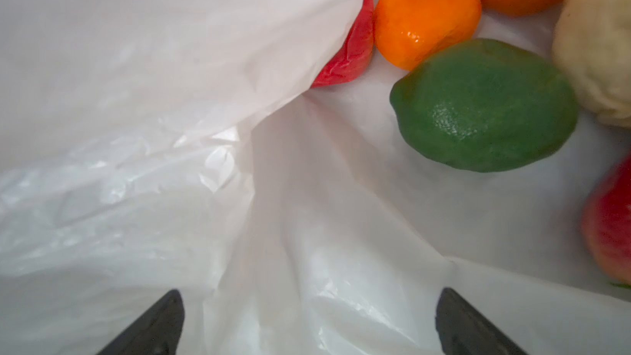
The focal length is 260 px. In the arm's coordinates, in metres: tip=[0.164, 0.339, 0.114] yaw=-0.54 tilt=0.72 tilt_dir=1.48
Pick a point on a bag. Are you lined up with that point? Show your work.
Bag: at (287, 228)
Spot straight below the gripper: (356, 253)
Error right in the picture ~ -0.054 m
Error up in the picture ~ 0.014 m
Picture right, in the arm's axes = (cos(yaw), sin(yaw)) = (cos(-0.54), sin(-0.54)) = (0.858, -0.514)
Picture up, in the arm's axes = (-sin(yaw), cos(yaw)) = (0.514, 0.858)
Move = error right * picture right + error up * picture up = -0.054 * (0.858, -0.514) + 0.014 * (0.514, 0.858) = (-0.039, 0.040) m
Target = tip + move = (0.164, 0.339) + (-0.039, 0.040) = (0.125, 0.379) m
Distance to move = sqrt((-0.039)**2 + 0.040**2) = 0.056 m
Lined up (within 0.02 m)? 0.056 >= 0.02, so no
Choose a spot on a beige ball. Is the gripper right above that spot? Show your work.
Beige ball: at (607, 21)
Spot straight below the gripper: (356, 253)
Error right in the picture ~ 0.125 m
Error up in the picture ~ 0.108 m
Picture right, in the arm's axes = (cos(yaw), sin(yaw)) = (cos(-0.54), sin(-0.54)) = (0.858, -0.514)
Picture up, in the arm's axes = (-sin(yaw), cos(yaw)) = (0.514, 0.858)
Move = error right * picture right + error up * picture up = 0.125 * (0.858, -0.514) + 0.108 * (0.514, 0.858) = (0.163, 0.028) m
Target = tip + move = (0.164, 0.339) + (0.163, 0.028) = (0.327, 0.367) m
Distance to move = sqrt(0.163**2 + 0.028**2) = 0.165 m
Lined up (within 0.02 m)? 0.165 >= 0.02, so no
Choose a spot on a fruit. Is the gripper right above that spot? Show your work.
Fruit: at (484, 105)
Spot straight below the gripper: (356, 253)
Error right in the picture ~ 0.071 m
Error up in the picture ~ 0.074 m
Picture right, in the arm's axes = (cos(yaw), sin(yaw)) = (cos(-0.54), sin(-0.54)) = (0.858, -0.514)
Picture up, in the arm's axes = (-sin(yaw), cos(yaw)) = (0.514, 0.858)
Move = error right * picture right + error up * picture up = 0.071 * (0.858, -0.514) + 0.074 * (0.514, 0.858) = (0.099, 0.027) m
Target = tip + move = (0.164, 0.339) + (0.099, 0.027) = (0.263, 0.366) m
Distance to move = sqrt(0.099**2 + 0.027**2) = 0.103 m
Lined up (within 0.02 m)? 0.103 >= 0.02, so no
